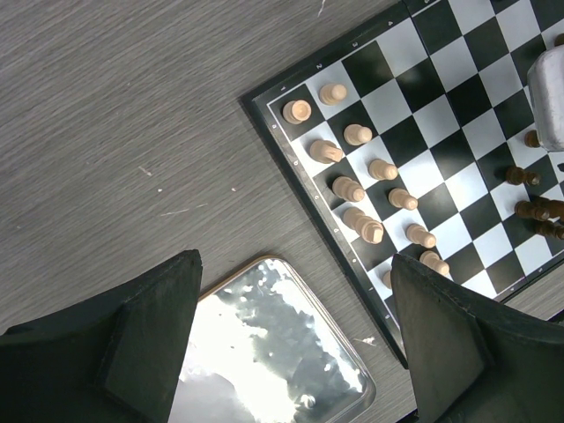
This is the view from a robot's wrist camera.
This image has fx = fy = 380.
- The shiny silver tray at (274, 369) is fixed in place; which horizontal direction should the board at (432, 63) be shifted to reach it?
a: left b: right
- a
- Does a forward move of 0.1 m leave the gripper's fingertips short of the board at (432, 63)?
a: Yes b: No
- a
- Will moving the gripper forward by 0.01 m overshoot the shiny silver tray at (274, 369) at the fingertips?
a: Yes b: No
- b
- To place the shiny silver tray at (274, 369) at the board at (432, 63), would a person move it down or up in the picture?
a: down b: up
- b
